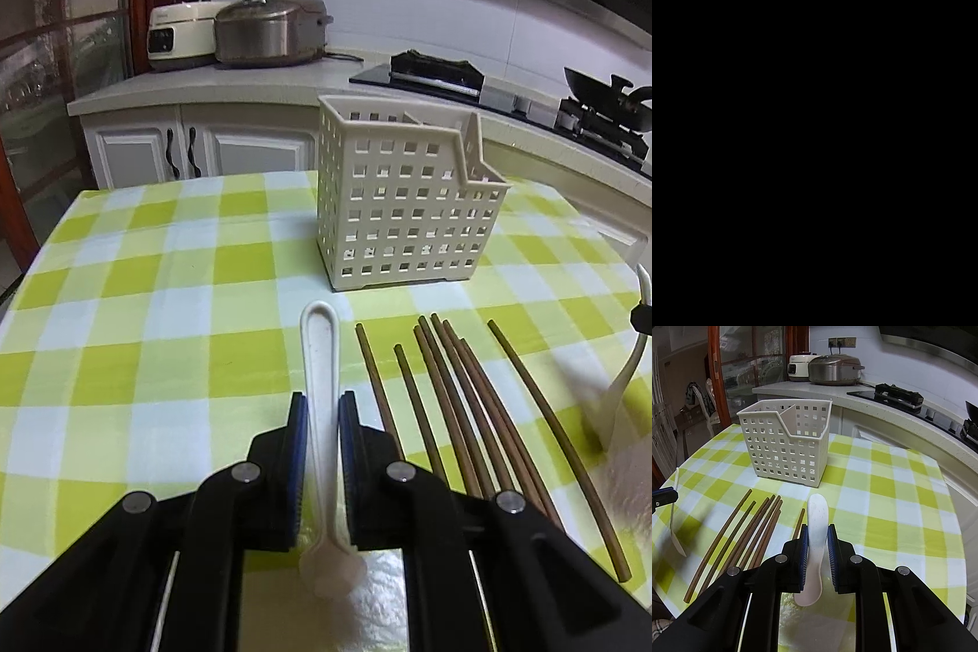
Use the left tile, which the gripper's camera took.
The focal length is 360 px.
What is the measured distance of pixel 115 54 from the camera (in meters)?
0.861

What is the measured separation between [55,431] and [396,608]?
25.1cm

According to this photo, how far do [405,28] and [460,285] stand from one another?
1012mm

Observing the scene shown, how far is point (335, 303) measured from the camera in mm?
297

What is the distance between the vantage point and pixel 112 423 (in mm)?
209

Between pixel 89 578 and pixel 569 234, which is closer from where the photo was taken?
pixel 89 578

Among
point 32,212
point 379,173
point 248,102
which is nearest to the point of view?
point 379,173

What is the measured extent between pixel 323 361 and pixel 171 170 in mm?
833

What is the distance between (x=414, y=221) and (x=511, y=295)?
140mm

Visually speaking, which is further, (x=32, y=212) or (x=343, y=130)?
(x=32, y=212)

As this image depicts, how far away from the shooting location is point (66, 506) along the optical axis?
163 millimetres

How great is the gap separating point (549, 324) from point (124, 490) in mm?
373

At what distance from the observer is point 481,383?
246mm

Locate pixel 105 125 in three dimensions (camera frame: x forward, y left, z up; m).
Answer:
(0.706, 0.587, 0.528)

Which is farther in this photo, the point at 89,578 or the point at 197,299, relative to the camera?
the point at 197,299

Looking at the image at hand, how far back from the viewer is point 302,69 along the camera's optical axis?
690 mm

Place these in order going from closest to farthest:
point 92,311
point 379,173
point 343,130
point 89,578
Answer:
point 89,578 < point 343,130 < point 379,173 < point 92,311

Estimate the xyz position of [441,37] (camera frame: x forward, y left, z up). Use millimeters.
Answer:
(789, -360, 887)

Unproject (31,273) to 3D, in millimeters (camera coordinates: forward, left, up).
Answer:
(307, 342, 58)

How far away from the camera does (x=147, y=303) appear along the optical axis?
285 mm

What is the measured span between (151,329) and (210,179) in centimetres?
27.1

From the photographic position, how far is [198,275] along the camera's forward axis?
312mm

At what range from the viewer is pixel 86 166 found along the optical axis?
97.3 centimetres
